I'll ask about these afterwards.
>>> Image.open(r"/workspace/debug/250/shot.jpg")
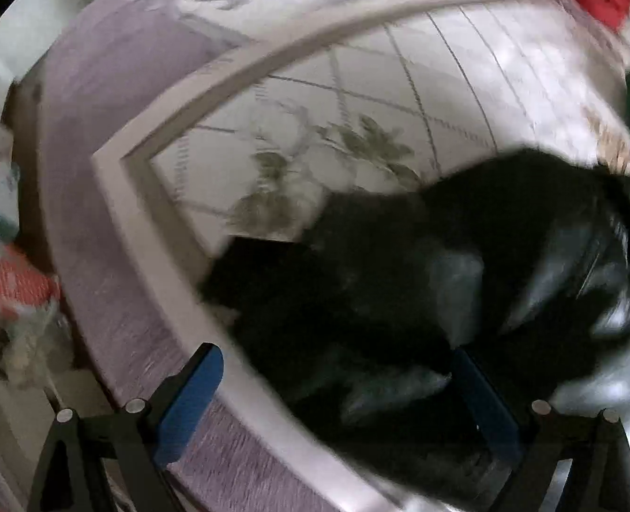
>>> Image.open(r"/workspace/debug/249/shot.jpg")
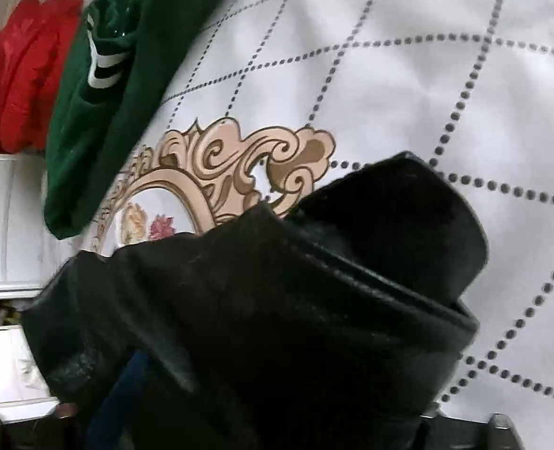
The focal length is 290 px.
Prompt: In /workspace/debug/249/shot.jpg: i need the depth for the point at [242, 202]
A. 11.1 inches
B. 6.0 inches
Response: B

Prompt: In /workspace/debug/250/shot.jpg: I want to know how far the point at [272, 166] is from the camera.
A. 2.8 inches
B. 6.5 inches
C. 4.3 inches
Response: B

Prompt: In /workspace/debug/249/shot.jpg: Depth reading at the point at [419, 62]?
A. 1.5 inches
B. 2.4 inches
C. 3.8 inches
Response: C

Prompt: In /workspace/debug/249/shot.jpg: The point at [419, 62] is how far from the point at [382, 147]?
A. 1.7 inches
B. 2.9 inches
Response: A

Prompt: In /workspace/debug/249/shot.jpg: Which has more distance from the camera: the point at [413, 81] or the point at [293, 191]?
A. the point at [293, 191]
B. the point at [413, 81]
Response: A

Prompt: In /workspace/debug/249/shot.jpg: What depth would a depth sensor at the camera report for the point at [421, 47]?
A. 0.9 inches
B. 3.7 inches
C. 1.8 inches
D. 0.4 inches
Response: B

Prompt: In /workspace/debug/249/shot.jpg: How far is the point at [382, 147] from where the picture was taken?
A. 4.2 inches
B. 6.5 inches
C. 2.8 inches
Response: A

